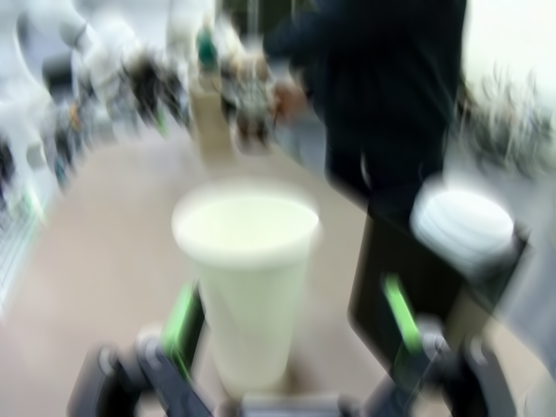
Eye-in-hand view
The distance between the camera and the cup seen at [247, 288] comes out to 16.8 cm.
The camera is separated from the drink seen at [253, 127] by 87.8 cm.
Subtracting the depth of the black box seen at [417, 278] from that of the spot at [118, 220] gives 28.6 cm.
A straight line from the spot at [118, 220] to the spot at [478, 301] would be 53.3 cm long.
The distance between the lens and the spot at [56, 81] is 244.1 cm.
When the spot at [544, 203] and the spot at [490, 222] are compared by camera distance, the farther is the spot at [544, 203].
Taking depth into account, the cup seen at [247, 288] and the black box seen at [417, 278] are 13.3 cm apart.
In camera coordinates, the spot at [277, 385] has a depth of 24.8 cm.
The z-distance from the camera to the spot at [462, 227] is 20.8 cm.
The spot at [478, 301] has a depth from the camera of 20.6 cm.
